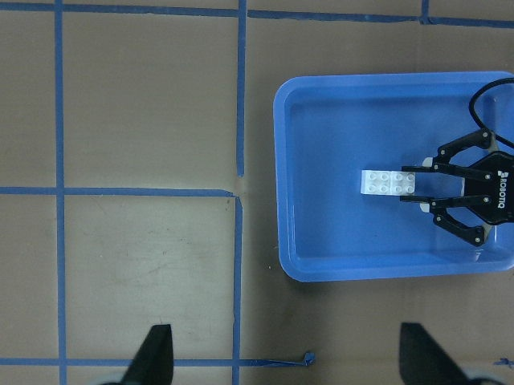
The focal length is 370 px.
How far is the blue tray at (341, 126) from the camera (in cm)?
48.4
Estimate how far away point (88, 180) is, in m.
0.504
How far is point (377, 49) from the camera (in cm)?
50.5
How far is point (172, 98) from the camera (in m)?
0.500
